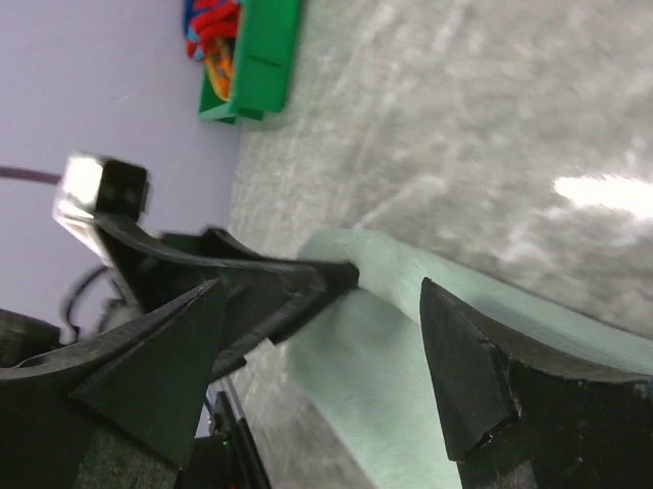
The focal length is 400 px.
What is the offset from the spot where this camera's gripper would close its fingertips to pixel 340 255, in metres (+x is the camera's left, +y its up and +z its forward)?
(-0.010, 0.010, 0.127)

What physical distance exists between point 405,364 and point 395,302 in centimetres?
3.4

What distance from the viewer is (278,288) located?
198 mm

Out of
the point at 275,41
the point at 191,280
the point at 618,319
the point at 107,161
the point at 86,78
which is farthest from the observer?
the point at 86,78

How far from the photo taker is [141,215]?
0.276m

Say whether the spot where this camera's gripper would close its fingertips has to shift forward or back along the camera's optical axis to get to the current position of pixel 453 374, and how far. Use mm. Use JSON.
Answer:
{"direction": "back", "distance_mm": 43}

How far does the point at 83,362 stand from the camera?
74 mm

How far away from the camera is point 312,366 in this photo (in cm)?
28.7

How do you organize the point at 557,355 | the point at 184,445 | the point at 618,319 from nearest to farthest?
the point at 557,355, the point at 184,445, the point at 618,319

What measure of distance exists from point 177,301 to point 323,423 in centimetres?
22.1

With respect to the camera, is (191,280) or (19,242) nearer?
(191,280)

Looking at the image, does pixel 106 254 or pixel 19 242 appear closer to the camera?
pixel 106 254

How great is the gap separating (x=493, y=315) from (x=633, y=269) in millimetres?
58

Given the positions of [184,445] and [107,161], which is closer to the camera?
[184,445]

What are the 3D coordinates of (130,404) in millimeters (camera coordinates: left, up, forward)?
(42, -34, 82)

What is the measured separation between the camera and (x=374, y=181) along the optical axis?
0.274 metres

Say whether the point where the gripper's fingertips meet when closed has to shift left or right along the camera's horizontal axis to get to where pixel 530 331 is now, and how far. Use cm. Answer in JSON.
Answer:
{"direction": "right", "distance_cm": 8.4}

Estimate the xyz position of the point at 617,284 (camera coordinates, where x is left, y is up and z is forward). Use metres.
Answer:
(-0.096, -0.014, 0.135)

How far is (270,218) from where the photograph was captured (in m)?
0.458

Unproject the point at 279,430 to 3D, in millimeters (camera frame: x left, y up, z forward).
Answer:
(52, -178, 377)

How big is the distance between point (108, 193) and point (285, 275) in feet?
0.453

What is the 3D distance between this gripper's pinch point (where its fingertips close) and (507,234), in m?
0.089

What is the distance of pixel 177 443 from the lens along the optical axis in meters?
0.106

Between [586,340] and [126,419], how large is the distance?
14.5 centimetres

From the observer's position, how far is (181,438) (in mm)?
109

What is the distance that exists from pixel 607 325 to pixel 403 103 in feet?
0.569

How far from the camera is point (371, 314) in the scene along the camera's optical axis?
24.1cm
